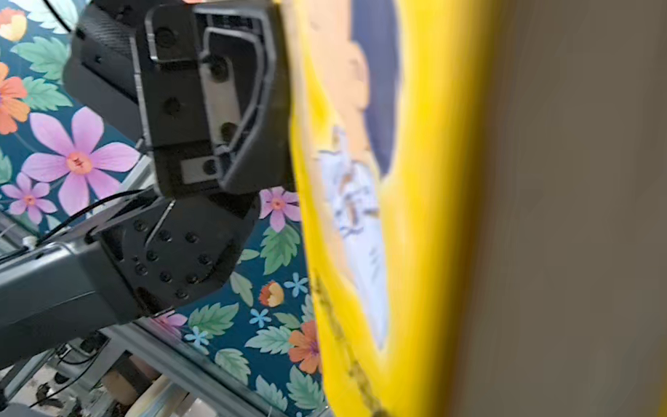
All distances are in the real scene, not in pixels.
If I drew a straight line from the point at (135,335) to the point at (249,169), how long would it be? Answer in a sentence.
Going straight from the point at (135,335) to the point at (249,169) covers 0.669 m.

Check whether the distance from the camera to the point at (20,276) is below 0.2 m.
no

Of the point at (208,221) and the point at (249,169), which one is farther from the camera? Answer in a sentence.
Between the point at (208,221) and the point at (249,169), the one that lies farther from the camera is the point at (208,221).

I'd like the distance from the camera to the point at (17,8). Answer in a sentence.
Looking through the camera, the point at (17,8) is about 0.604 m away.

Say the depth of the point at (141,244). Answer in a sentence.
From the lens, the point at (141,244) is about 0.295 m away.

